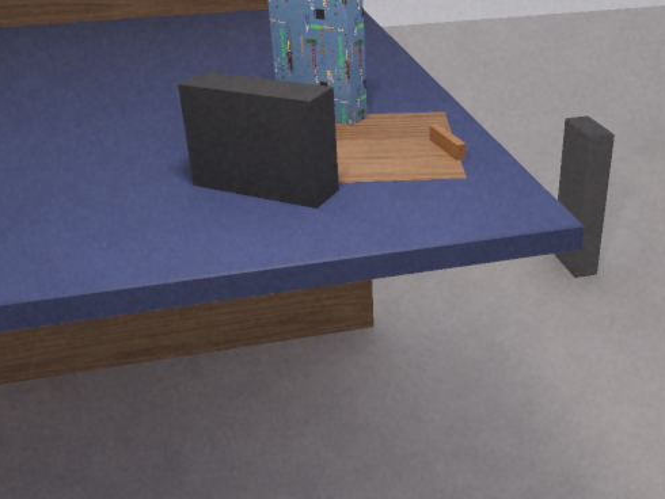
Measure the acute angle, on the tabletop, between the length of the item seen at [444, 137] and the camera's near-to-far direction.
17°
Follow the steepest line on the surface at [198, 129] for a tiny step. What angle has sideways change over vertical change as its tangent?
0°
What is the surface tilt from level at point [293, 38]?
90°
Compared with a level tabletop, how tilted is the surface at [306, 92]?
1°
